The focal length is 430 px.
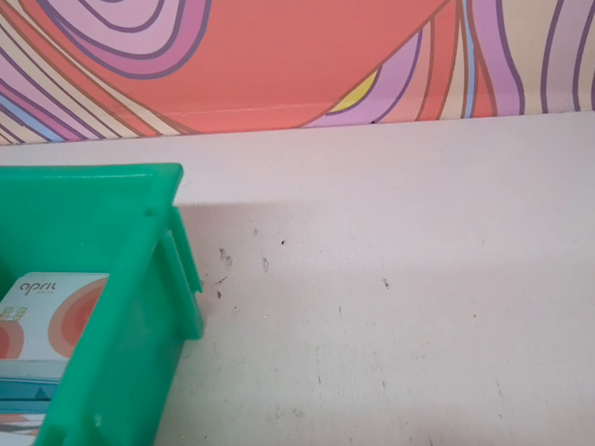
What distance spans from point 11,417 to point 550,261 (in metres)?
0.289

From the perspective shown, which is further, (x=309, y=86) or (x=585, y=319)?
(x=309, y=86)

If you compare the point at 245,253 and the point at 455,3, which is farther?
the point at 455,3

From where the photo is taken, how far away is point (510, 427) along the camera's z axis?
0.175m

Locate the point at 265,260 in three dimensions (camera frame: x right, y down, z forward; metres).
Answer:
(-0.020, 0.023, 0.266)

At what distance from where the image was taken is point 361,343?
0.213 meters

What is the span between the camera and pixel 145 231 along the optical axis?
165 mm

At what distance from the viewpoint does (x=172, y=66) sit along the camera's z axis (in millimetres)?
405

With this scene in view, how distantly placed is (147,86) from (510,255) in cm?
34.1

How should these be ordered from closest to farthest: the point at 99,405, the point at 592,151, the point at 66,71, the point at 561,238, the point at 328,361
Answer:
the point at 99,405 → the point at 328,361 → the point at 561,238 → the point at 592,151 → the point at 66,71

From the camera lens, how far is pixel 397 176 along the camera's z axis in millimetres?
326

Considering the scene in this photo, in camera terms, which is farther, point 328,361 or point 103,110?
point 103,110

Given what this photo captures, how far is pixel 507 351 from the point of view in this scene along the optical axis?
0.204m

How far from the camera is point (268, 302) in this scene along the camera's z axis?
0.240 metres

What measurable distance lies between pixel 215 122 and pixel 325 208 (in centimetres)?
18.1

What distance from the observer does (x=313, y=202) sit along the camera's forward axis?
30.8 centimetres

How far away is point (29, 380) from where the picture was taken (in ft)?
0.639

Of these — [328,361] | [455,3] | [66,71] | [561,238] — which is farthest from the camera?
[66,71]

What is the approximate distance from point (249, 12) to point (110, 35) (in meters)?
0.123

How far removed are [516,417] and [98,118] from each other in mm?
424

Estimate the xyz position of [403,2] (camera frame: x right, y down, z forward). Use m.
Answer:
(0.087, -0.167, 0.373)

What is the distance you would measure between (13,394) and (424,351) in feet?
0.648

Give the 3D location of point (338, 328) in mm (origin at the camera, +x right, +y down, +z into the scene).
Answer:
(21, 54, 222)
